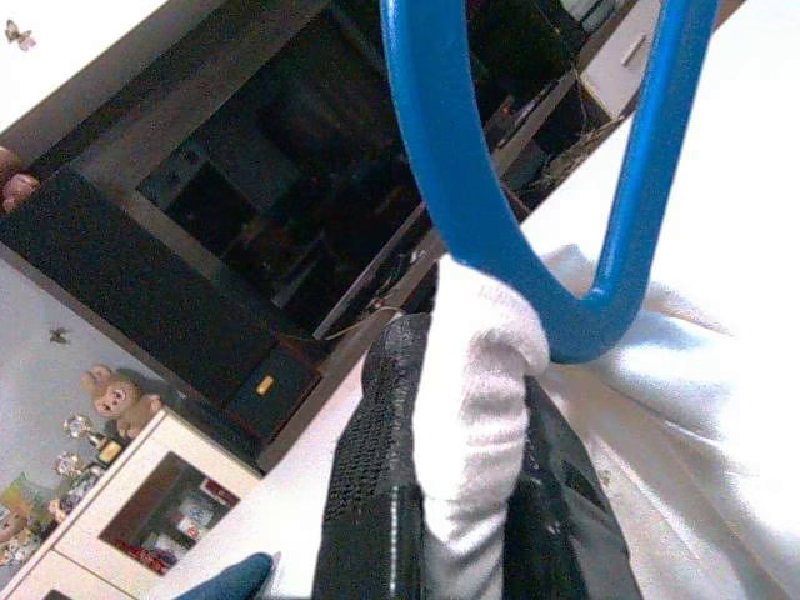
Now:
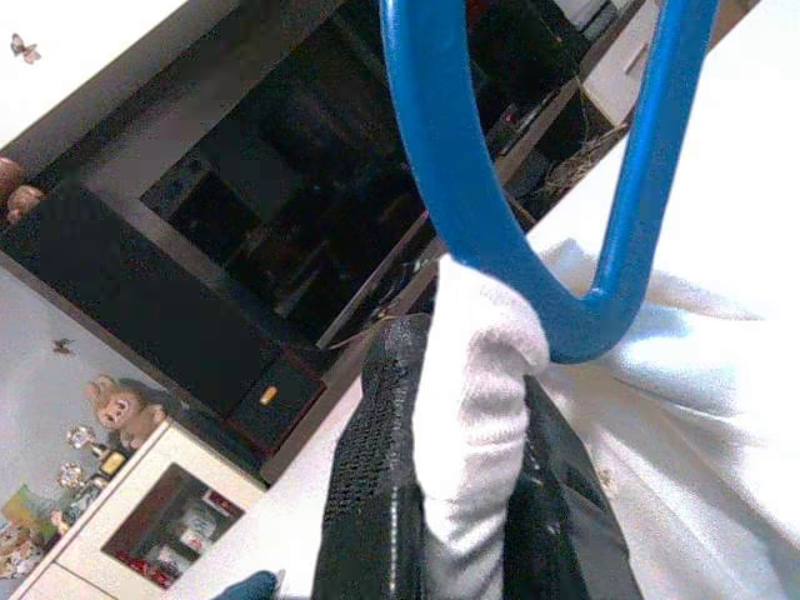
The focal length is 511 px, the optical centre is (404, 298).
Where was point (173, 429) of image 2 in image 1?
[169, 418]
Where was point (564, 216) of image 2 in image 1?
[559, 209]
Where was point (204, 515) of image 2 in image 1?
[201, 504]
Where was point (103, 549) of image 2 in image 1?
[100, 536]
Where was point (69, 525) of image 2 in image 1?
[66, 513]
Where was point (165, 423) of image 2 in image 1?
[162, 412]
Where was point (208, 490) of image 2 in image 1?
[204, 479]
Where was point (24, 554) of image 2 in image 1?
[22, 542]
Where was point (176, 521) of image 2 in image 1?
[174, 510]
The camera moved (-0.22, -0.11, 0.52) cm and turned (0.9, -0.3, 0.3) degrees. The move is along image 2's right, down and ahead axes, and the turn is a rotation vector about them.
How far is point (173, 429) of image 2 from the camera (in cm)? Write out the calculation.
Match in image 1: (169, 418)
Lens distortion: small
Without the rotation = (169, 418) rotated by (-0.9, 0.3, -0.3) degrees = (172, 427)
Shift in y = 427 - 429 = -2 px, too small to triangulate
Estimated depth: about 112.8 cm
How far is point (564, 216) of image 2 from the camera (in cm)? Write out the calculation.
Match in image 1: (559, 209)
Lens distortion: small
Without the rotation = (559, 209) rotated by (-0.9, 0.3, -0.3) degrees = (561, 216)
Shift in x = 561 - 564 = -3 px, too small to triangulate
Estimated depth: about 60.0 cm
